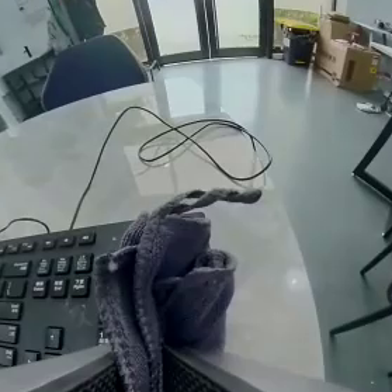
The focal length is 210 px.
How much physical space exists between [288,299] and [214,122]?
0.246 metres

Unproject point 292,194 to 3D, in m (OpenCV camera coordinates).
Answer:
(0.597, -0.020, 1.303)

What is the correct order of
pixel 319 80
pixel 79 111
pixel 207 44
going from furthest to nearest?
pixel 207 44, pixel 319 80, pixel 79 111

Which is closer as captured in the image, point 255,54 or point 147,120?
point 147,120

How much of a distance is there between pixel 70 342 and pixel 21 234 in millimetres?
160

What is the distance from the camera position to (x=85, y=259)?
144mm

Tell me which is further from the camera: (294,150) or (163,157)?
(294,150)

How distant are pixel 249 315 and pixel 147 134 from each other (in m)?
0.266

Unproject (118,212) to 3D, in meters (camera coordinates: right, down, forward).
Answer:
(-0.078, 0.016, 0.205)

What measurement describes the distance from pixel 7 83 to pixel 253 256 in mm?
3778

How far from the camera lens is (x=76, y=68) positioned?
0.723 m

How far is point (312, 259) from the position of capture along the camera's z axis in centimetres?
101.4

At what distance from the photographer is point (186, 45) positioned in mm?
2802

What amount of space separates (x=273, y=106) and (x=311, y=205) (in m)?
1.177

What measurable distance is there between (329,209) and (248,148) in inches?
47.15

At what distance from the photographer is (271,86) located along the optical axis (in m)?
2.303

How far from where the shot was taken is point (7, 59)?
202.0 centimetres

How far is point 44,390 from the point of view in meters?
0.041

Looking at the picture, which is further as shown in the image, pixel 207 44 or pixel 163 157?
pixel 207 44

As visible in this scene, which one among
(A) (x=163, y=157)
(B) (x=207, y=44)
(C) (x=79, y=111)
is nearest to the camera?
(A) (x=163, y=157)

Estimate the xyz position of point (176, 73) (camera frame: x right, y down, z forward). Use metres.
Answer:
(-0.211, -1.655, 2.750)

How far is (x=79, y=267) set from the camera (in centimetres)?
13.9

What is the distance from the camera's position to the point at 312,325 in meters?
0.128
